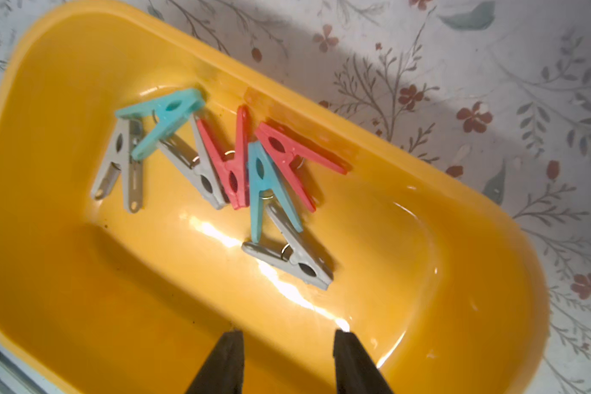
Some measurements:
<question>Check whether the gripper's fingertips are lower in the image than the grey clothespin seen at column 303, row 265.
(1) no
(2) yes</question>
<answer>2</answer>
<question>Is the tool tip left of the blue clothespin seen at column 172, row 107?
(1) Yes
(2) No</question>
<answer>2</answer>
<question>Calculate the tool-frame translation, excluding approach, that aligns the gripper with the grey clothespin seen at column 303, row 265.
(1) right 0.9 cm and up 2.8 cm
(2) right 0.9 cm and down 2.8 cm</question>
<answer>2</answer>
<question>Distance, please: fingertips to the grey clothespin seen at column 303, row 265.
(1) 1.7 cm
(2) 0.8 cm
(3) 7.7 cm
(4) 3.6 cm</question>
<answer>3</answer>
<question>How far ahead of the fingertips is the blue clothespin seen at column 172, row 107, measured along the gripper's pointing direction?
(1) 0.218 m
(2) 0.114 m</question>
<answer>2</answer>
